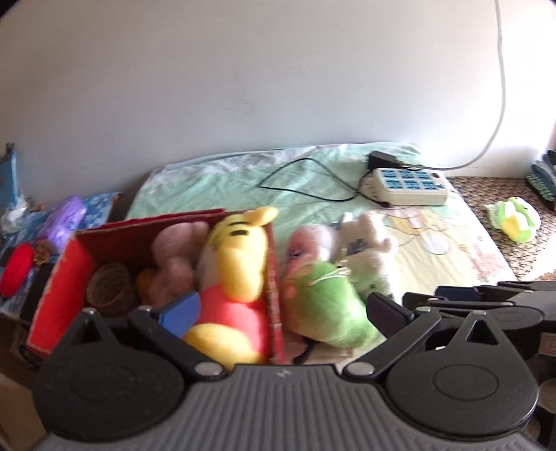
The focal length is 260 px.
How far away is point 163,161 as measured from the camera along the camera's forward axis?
663 mm

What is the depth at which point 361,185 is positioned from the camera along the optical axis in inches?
21.68

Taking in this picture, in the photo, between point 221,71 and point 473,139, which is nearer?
point 221,71

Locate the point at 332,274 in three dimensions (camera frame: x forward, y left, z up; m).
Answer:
(0.250, -0.045, -0.043)

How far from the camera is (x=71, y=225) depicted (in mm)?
491

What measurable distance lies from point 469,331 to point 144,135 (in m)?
0.76

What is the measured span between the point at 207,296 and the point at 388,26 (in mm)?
700

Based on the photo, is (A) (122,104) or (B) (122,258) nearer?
(B) (122,258)

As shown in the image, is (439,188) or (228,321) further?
(439,188)

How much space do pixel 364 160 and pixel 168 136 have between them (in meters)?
0.53

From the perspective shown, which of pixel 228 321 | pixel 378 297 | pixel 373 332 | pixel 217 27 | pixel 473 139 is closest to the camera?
pixel 378 297

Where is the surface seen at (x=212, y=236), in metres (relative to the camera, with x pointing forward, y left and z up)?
(0.249, 0.073, -0.005)

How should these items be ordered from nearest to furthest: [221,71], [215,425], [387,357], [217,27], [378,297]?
[215,425] → [387,357] → [378,297] → [217,27] → [221,71]

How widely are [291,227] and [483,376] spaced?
0.43 m

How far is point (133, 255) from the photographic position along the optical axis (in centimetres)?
32.8

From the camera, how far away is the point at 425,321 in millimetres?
82

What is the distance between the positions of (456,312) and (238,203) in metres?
0.46

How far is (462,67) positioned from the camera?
1.703 ft

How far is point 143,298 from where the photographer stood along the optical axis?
1.042 ft

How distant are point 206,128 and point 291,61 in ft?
0.91

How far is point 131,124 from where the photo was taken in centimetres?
57.1

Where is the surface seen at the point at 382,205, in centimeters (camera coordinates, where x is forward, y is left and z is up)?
(50.1, -19.6, 5.2)

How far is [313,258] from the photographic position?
0.31 m
